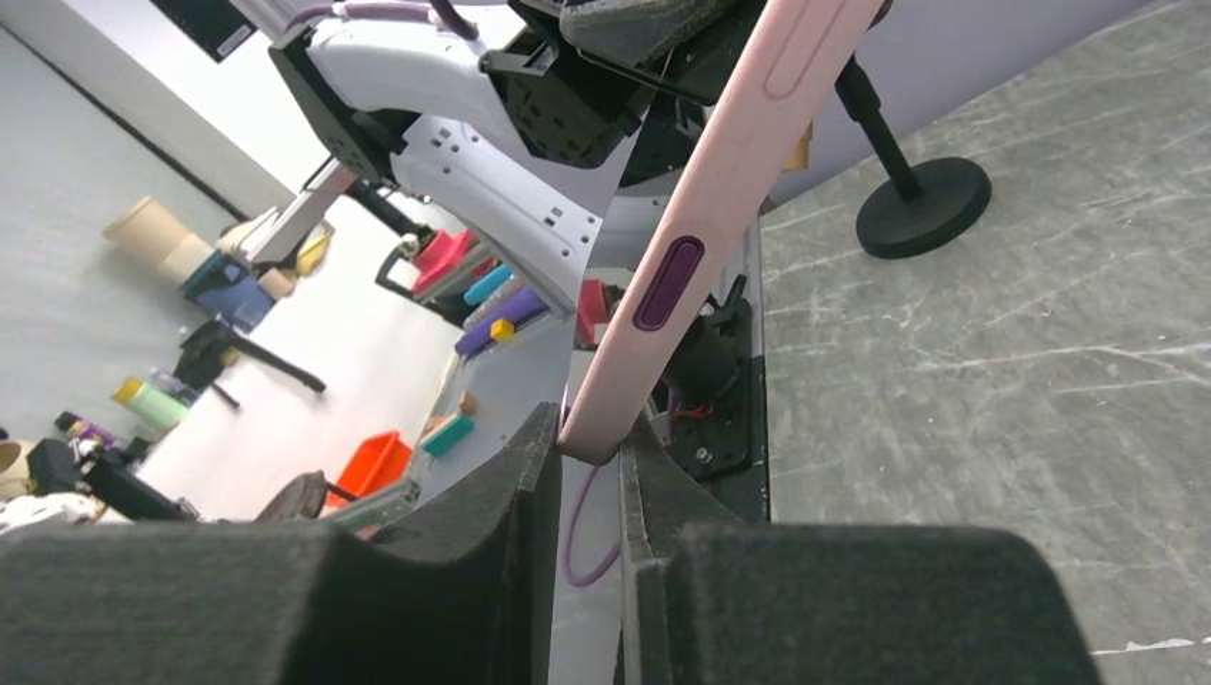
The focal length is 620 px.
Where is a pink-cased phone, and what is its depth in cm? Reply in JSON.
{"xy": [808, 32], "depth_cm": 7.2}
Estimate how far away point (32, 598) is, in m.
0.031
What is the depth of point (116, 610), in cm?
3.1
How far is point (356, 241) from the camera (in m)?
2.992
